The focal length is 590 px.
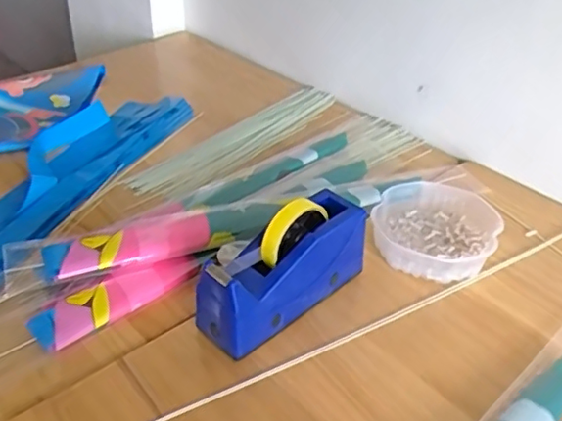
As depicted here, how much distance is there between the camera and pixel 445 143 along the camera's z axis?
3.224ft

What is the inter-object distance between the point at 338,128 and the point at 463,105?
210 mm

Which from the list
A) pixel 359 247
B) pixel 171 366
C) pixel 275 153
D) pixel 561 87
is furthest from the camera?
pixel 275 153

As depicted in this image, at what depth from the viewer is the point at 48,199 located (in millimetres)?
831

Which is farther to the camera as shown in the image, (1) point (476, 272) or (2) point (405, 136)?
(2) point (405, 136)

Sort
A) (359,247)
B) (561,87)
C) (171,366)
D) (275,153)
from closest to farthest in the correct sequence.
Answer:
(171,366), (359,247), (561,87), (275,153)

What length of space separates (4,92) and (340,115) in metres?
0.62

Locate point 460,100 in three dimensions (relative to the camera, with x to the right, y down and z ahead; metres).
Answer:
(0.288, -0.177, 0.943)

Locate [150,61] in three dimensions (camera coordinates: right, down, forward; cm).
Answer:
(-31.7, -36.2, 142.4)

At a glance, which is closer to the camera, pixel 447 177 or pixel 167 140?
pixel 447 177

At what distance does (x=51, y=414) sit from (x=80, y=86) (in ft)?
2.54

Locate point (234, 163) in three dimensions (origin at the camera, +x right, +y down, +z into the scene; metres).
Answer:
(-0.075, -0.075, 0.949)

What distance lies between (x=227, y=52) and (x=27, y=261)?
30.09 inches

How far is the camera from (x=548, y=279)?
718 millimetres

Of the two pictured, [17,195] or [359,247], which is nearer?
[359,247]

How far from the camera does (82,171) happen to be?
0.90 metres

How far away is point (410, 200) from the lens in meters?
0.80

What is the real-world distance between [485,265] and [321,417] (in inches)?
11.85

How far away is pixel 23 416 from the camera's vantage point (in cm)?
55.6

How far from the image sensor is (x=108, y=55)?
1.40 m

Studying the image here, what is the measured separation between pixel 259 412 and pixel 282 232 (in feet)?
0.58

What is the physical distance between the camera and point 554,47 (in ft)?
2.73

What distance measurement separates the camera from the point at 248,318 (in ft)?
1.92
